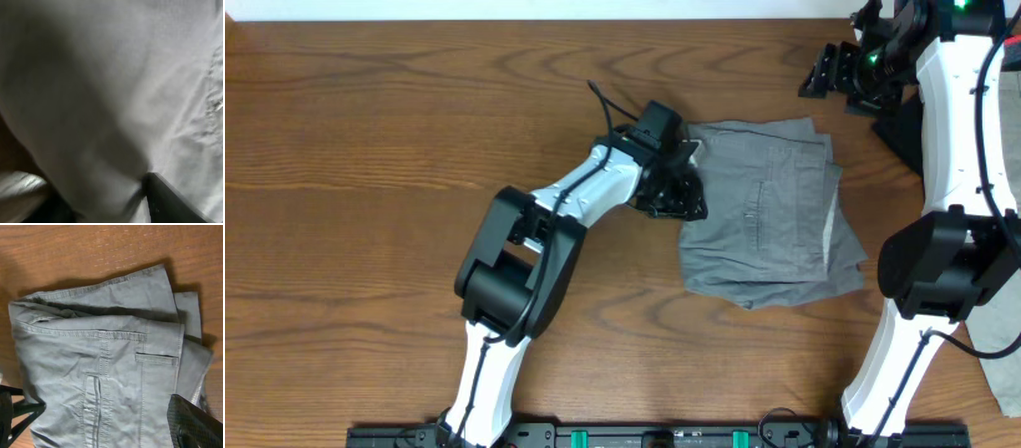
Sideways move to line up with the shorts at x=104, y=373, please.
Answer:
right 1.8 centimetres
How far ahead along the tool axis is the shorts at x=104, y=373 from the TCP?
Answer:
15.2 centimetres
